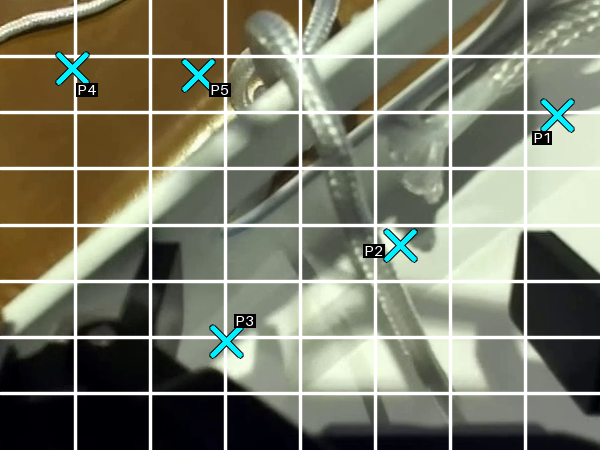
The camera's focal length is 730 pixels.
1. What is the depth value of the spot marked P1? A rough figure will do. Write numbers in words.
Twelve inches.
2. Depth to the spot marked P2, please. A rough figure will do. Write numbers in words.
Twelve inches.
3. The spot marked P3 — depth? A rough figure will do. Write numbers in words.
Twelve inches.
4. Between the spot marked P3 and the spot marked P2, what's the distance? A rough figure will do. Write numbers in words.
Three inches.
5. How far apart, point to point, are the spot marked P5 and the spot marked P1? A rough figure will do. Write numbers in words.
Six inches.
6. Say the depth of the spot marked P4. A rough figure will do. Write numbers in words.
Thirteen inches.
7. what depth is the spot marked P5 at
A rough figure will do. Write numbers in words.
Thirteen inches.
